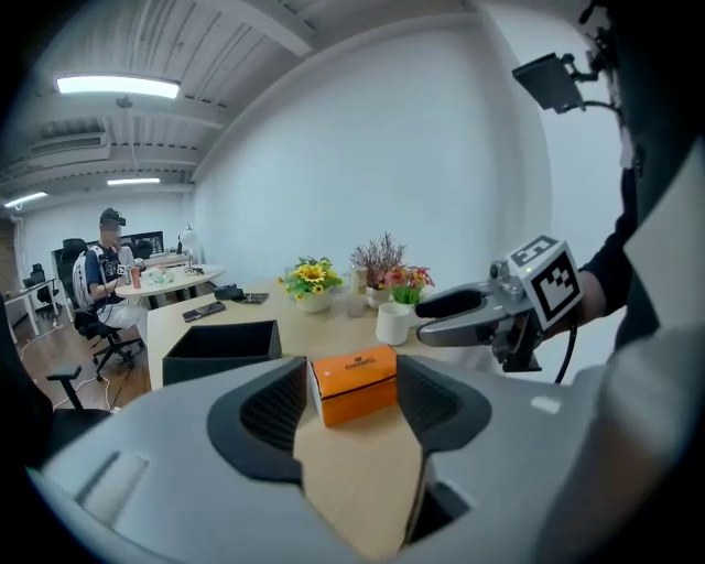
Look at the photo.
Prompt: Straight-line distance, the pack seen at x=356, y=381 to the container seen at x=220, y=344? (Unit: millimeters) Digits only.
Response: 317

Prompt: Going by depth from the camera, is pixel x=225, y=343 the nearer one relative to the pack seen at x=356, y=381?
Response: nope

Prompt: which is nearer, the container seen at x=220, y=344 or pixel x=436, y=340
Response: pixel x=436, y=340

